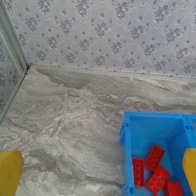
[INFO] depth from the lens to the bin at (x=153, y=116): 38.5 cm
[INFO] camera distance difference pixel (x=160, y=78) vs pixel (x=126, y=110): 9.6 cm
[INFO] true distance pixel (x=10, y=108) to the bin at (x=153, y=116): 44.2 cm
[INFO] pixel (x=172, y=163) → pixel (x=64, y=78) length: 45.0 cm
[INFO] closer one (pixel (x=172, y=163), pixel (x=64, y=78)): pixel (x=172, y=163)
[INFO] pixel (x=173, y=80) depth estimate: 61.5 cm
